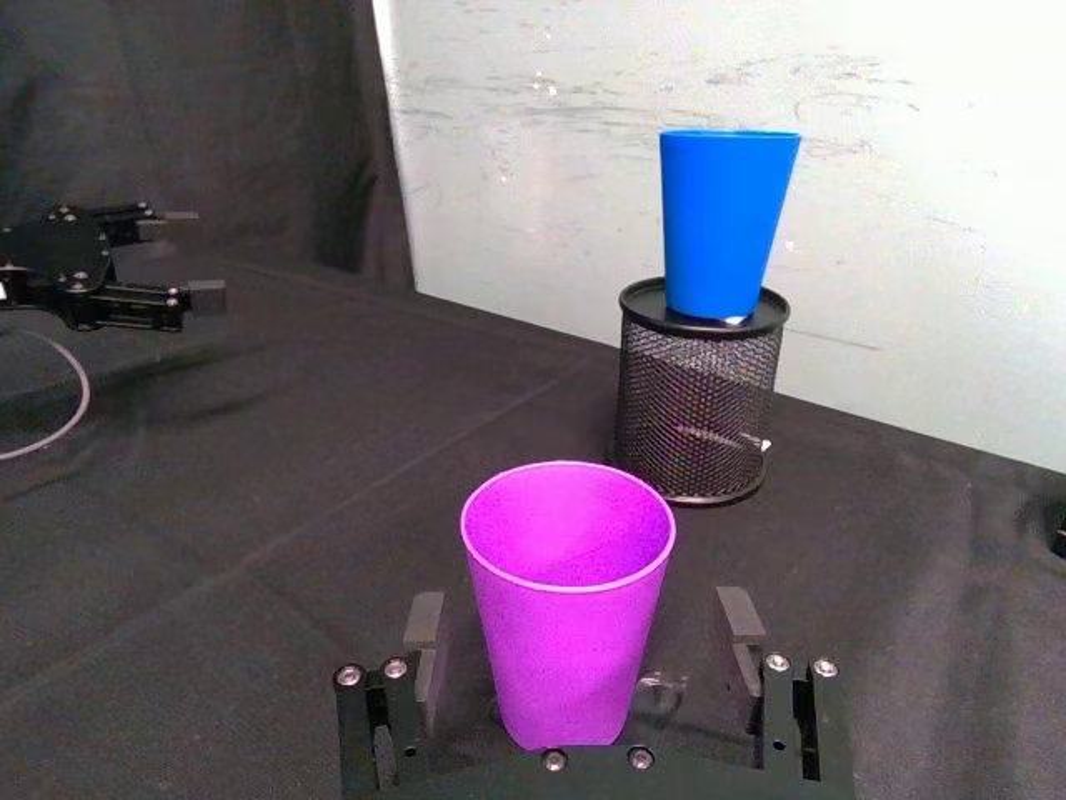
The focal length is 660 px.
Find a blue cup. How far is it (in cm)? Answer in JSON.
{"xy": [728, 222], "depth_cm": 28.7}
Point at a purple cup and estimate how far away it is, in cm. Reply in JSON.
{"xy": [570, 602], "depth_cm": 16.4}
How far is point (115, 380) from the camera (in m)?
0.48
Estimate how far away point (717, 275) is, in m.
0.30
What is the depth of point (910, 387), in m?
0.65
